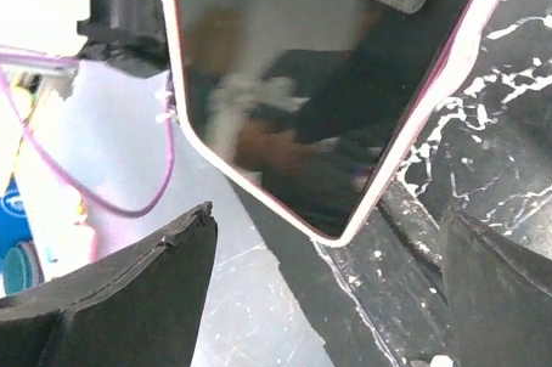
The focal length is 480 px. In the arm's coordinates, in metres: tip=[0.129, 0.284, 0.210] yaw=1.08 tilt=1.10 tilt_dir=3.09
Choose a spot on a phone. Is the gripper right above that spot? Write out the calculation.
Phone: at (310, 83)
Spot straight below the gripper: (326, 215)
Offset right in the image ≈ 0.022 m (as if seen from straight overhead; perspective puts the point's pixel left of the landing spot)
Offset up in the image ≈ 0.033 m
Image right, in the arm's axes = (cos(yaw), sin(yaw)) = (cos(1.08), sin(1.08)) = (0.471, 0.882)
Image up, in the arm's axes = (-sin(yaw), cos(yaw)) = (-0.882, 0.471)
Move = offset right · image right + offset up · image up = 0.022 · (0.471, 0.882) + 0.033 · (-0.882, 0.471) = (-0.019, 0.035) m
Target = tip + move = (0.129, 0.284) + (-0.019, 0.035) = (0.110, 0.319) m
Distance to move = √((-0.019)² + 0.035²) = 0.040 m
Lined up (within 0.02 m)? 0.040 ≥ 0.02, so no
